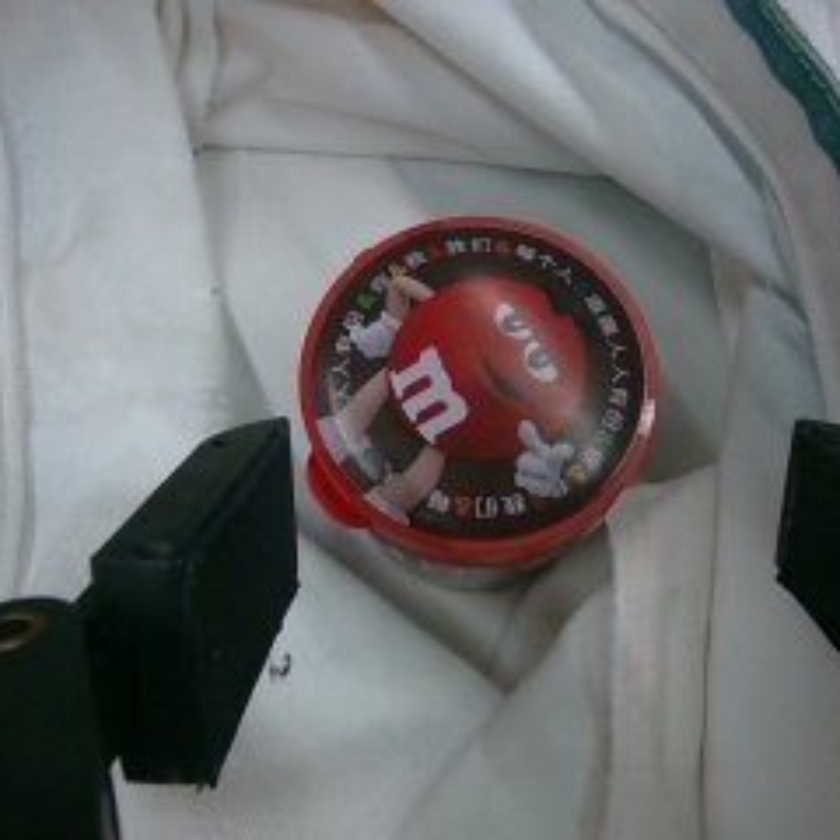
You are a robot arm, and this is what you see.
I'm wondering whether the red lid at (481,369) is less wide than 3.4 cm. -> no
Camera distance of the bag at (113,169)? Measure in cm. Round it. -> The camera is 21 cm from the bag at (113,169).
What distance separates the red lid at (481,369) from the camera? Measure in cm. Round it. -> Roughly 13 cm from the viewpoint.
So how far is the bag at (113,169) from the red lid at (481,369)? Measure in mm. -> I'd say 136 mm.
